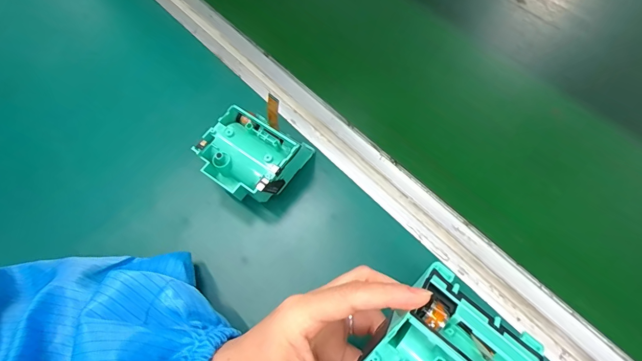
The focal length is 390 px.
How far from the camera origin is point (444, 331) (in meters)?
0.202

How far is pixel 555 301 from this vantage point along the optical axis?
0.291 metres

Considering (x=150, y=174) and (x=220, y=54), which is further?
(x=150, y=174)

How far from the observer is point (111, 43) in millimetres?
831

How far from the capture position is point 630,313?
0.676 metres

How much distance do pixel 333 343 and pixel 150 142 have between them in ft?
3.318

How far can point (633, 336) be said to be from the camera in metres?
0.660

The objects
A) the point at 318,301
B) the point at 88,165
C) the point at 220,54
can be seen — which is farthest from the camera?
the point at 88,165

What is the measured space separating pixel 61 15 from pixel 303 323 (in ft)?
2.456

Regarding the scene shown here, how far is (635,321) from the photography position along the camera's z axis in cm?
66.7

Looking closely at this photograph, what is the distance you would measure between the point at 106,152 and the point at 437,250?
1.012 metres

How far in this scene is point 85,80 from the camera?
86.2cm

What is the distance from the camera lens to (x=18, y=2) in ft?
1.922

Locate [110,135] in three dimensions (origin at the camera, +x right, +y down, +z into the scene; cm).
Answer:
(-54.8, -11.8, 102.8)

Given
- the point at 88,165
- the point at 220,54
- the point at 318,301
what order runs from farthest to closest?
the point at 88,165
the point at 220,54
the point at 318,301

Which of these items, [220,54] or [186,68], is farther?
[186,68]

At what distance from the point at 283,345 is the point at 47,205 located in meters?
1.127

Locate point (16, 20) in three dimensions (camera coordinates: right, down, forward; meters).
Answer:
(-0.479, -0.253, 0.621)

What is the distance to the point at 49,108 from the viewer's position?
879 mm

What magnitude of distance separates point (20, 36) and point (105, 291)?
2.130 feet

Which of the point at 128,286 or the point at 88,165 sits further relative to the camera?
the point at 88,165

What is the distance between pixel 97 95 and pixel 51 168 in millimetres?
256

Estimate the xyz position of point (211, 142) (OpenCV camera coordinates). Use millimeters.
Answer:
(-93, -32, 332)
